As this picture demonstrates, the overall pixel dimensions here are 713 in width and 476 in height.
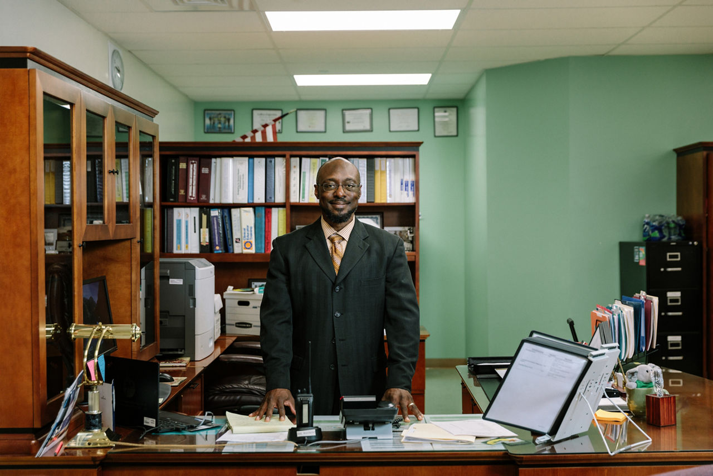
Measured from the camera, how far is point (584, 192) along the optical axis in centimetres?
451

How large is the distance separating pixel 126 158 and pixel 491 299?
328 centimetres

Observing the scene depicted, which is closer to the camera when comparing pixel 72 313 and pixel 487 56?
pixel 72 313

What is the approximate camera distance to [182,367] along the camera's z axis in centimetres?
311

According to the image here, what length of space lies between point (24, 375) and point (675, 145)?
467 cm

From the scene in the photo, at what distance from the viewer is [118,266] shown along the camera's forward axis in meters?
2.51

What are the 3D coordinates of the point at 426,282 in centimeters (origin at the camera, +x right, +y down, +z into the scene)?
(73, 46, 578)

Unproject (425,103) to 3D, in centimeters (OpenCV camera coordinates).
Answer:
(71, -138, 573)

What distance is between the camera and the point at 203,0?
3.14m

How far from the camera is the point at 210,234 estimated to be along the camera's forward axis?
4457mm

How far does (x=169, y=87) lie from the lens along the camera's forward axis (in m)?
5.02

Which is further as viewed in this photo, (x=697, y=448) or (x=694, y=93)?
(x=694, y=93)

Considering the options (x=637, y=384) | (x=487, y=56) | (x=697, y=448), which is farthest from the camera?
(x=487, y=56)

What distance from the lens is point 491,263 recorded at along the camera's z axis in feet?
15.6

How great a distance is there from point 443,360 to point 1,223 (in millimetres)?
4754

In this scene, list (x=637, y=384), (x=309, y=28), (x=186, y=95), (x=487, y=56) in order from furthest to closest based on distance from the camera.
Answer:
(x=186, y=95) → (x=487, y=56) → (x=309, y=28) → (x=637, y=384)

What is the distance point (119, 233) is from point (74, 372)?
0.62 meters

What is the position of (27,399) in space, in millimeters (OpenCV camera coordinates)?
(-999, 492, 1697)

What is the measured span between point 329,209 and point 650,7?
8.78 feet

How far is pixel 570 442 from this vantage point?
5.28 feet

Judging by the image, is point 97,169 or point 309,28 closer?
point 97,169

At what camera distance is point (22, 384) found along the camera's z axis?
1.70 meters

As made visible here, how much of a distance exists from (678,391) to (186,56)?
12.5 ft
